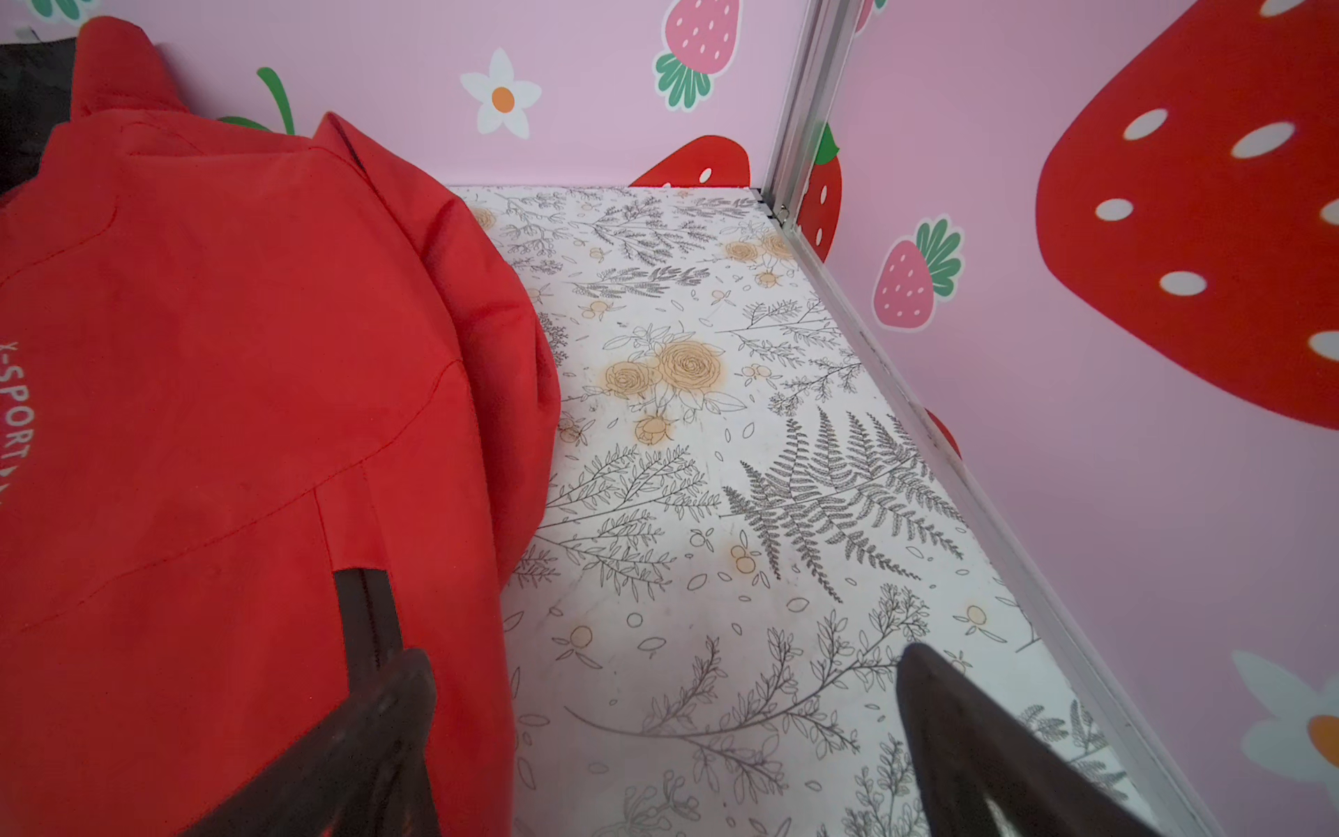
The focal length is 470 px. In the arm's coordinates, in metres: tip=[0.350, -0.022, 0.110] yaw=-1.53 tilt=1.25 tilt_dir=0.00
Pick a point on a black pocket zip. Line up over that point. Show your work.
Black pocket zip: pixel (367, 617)
Going straight down, the gripper lands at: (634, 777)
Gap right in the picture ≈ -0.095 m
Gap up in the picture ≈ 0.035 m
Picture right, in the arm's axes = (cos(yaw), sin(yaw)) = (cos(-1.53), sin(-1.53)) = (0.041, -0.999)
Picture up, in the arm's axes = (-sin(yaw), cos(yaw)) = (0.999, 0.041)
Move = gap right × picture right + gap up × picture up = -0.095 × (0.041, -0.999) + 0.035 × (0.999, 0.041) = (0.031, 0.096) m
Goal = tip + move = (0.350, -0.022) + (0.031, 0.096) = (0.381, 0.074) m
Distance to move = √(0.031² + 0.096²) = 0.101 m
Lined up to begin with (within 0.02 m)? 0.101 ≥ 0.02, so no
